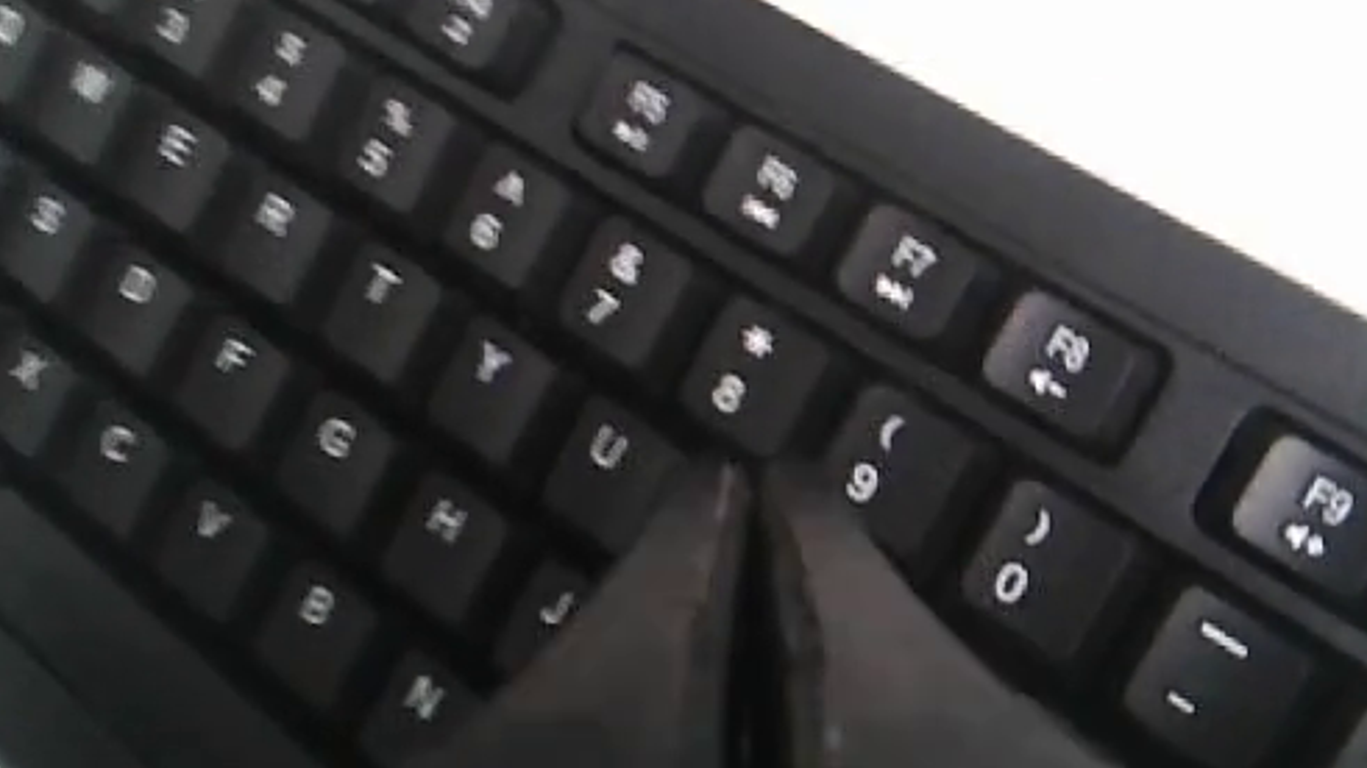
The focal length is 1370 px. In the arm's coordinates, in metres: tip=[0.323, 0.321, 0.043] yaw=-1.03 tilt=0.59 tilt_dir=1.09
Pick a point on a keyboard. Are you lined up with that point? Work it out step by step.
Keyboard: at (329, 212)
Spot straight below the gripper: (844, 594)
Error right in the picture ≈ -0.070 m
Error up in the picture ≈ 0.045 m
Picture right, in the arm's axes = (cos(yaw), sin(yaw)) = (cos(-1.03), sin(-1.03)) = (0.515, -0.857)
Picture up, in the arm's axes = (-sin(yaw), cos(yaw)) = (0.857, 0.515)
Move = error right × picture right + error up × picture up = -0.070 × (0.515, -0.857) + 0.045 × (0.857, 0.515) = (0.003, 0.083) m
Target = tip + move = (0.323, 0.321) + (0.003, 0.083) = (0.326, 0.404) m
Distance to move = √(0.003² + 0.083²) = 0.083 m
Lined up (within 0.02 m)? 0.083 ≥ 0.02, so no
